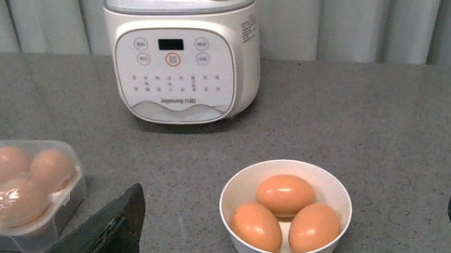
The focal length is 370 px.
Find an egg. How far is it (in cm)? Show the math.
Location: (253, 222)
Endpoints: (234, 212), (282, 239)
Apparent size = √((282 − 234)² + (239 − 212)²) = 55 px
Real size ≈ 4.9 cm
Depth = focal length × real size / apparent size = 370 × 4.9 / 55 = 33.0 cm
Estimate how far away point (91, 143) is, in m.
0.497
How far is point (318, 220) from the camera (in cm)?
32.1
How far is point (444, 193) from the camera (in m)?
0.409
